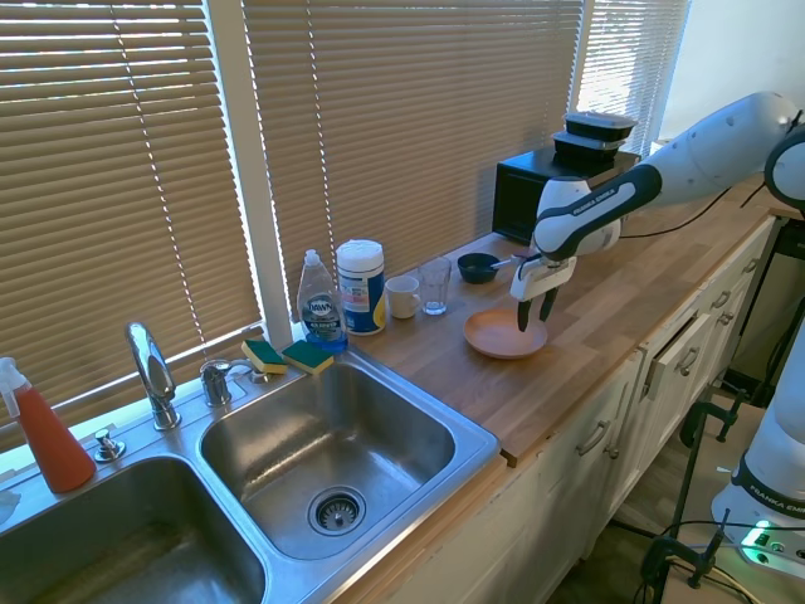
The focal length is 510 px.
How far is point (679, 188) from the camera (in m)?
0.770
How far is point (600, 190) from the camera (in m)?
0.837
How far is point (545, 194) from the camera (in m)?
1.024
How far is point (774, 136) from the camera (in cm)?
66.7
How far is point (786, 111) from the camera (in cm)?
66.6
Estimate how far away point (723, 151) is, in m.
0.705
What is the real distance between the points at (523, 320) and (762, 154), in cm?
55.5
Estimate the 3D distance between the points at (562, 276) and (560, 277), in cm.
1.0
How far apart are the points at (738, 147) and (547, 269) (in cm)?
44.9
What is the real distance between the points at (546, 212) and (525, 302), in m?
0.243
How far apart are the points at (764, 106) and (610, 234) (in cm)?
32.7
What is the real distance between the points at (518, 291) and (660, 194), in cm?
35.3
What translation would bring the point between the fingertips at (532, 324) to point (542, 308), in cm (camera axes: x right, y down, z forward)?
2.8, -3.5, 1.5
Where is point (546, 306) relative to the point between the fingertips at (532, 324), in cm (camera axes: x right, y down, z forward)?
3.4, -4.1, 0.5
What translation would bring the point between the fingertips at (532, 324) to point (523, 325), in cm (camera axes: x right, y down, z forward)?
-3.1, 0.1, -4.4
